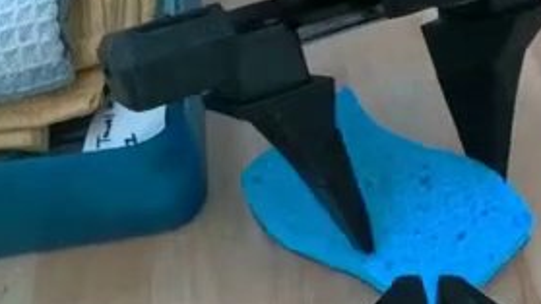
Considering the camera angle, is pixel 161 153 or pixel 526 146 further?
pixel 526 146

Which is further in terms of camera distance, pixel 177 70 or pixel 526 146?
pixel 526 146

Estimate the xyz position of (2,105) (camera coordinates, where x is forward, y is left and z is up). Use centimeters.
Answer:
(25.1, 9.8, 1.7)

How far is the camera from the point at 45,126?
0.843 feet

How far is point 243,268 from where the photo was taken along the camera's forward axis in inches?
10.00

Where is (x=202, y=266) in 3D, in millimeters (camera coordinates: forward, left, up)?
(258, 26, -46)

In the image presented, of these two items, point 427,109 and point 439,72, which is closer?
point 439,72

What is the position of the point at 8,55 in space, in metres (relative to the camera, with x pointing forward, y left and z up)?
(0.234, 0.089, 0.033)

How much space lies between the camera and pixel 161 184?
9.47 inches

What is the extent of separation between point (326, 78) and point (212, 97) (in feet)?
0.11

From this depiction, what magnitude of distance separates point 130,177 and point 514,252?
0.14m

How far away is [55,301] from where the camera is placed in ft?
0.85

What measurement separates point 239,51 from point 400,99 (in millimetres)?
134

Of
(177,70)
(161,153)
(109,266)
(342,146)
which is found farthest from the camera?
(109,266)

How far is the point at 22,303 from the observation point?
0.857 ft

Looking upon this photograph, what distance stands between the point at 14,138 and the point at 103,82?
4.0cm

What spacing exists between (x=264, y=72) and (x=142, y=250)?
0.381 ft

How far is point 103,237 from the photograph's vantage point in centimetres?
26.7

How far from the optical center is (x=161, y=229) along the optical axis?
26.8 centimetres

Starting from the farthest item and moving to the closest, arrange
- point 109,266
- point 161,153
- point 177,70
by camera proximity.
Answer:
point 109,266, point 161,153, point 177,70

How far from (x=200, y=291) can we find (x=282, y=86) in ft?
0.34

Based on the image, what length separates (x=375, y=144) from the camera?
0.25 meters

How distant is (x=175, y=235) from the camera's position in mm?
269
